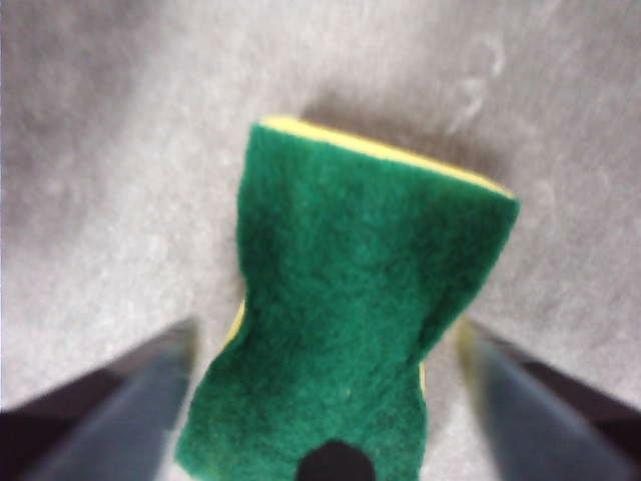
the sponge at 351,301 above/below tool axis (wrist cam) ... up by 1.8 cm
TCP lateral offset to the sponge at 351,301 ... right by 0.6 cm
